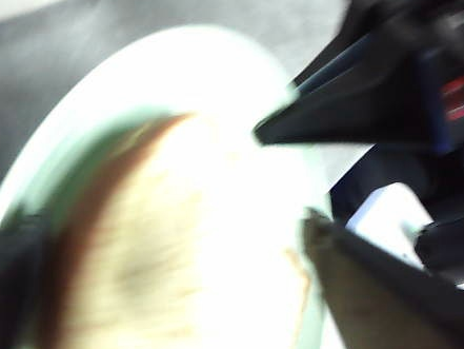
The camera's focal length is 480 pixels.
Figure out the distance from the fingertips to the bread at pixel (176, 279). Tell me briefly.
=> Measured from the fingertips, the bread at pixel (176, 279) is 0.015 m away.
